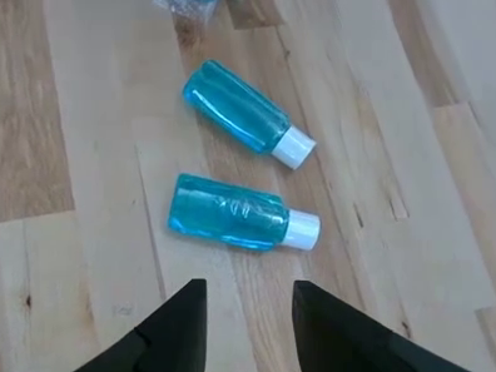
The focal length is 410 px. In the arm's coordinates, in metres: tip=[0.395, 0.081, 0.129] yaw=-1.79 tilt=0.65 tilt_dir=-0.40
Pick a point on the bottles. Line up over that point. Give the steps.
Bottles: at (231, 212)
Where the gripper would land: (198, 322)
Error right in the picture ≈ 0.017 m
Error up in the picture ≈ 0.063 m
Picture right, in the arm's axes = (cos(yaw), sin(yaw)) = (cos(-1.79), sin(-1.79)) = (-0.217, -0.976)
Picture up, in the arm's axes = (-sin(yaw), cos(yaw)) = (0.976, -0.217)
Move = error right × picture right + error up × picture up = 0.017 × (-0.217, -0.976) + 0.063 × (0.976, -0.217) = (0.058, -0.030) m
Goal = tip + move = (0.395, 0.081) + (0.058, -0.030) = (0.453, 0.051) m
Distance to move = √(0.058² + (-0.030)²) = 0.065 m
Lined up before moving (within 0.02 m)? 0.065 ≥ 0.02, so no
